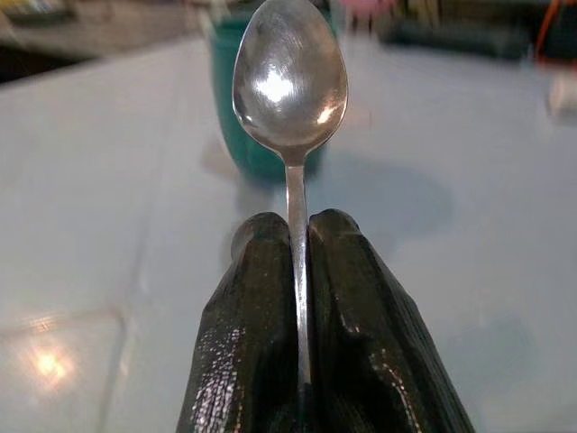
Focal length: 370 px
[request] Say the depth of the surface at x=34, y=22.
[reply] About 89.2 cm.
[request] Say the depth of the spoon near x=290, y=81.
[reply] About 12.3 cm.
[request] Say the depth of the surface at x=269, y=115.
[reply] About 12.3 cm.
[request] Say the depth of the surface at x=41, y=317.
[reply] About 15.6 cm.
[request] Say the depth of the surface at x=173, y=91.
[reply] About 38.2 cm.
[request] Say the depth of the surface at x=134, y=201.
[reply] About 22.2 cm.
